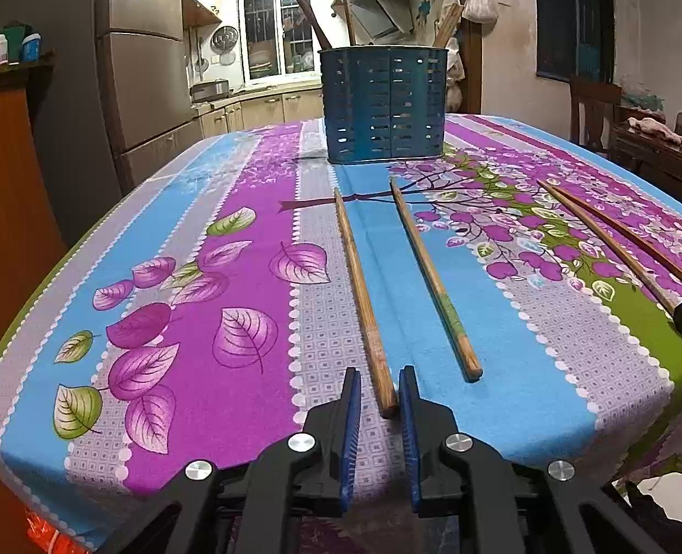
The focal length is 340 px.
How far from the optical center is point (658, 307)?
142 mm

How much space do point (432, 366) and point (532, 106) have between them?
190.8cm

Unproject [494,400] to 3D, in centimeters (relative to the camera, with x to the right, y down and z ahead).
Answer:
(6.0, 4.9, 11.8)

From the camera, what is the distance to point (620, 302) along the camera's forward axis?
0.496 ft

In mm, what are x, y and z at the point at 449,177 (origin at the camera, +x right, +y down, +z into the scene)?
(111, -105, 330)

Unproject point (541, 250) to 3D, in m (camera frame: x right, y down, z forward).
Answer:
(0.137, -0.019, 0.204)

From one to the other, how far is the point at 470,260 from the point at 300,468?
0.555ft

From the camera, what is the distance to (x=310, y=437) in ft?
0.25

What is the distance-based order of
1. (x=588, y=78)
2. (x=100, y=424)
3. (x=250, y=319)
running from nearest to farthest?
(x=100, y=424), (x=250, y=319), (x=588, y=78)

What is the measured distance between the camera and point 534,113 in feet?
4.84

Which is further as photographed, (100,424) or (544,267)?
(544,267)

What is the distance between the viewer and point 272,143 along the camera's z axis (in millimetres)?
551

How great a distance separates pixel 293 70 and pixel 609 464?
3.85 meters

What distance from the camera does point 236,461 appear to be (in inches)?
4.25

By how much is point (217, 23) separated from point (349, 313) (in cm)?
375.0

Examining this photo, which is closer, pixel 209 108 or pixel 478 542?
pixel 478 542

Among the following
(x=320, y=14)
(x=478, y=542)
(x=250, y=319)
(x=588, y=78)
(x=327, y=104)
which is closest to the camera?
(x=478, y=542)

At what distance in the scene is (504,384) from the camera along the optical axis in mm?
124

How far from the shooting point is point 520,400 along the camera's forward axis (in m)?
0.12

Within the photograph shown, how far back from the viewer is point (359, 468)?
10.3cm

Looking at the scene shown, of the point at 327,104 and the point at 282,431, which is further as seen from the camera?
the point at 327,104

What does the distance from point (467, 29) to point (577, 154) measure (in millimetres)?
1273

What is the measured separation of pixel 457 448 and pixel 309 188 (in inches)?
11.57
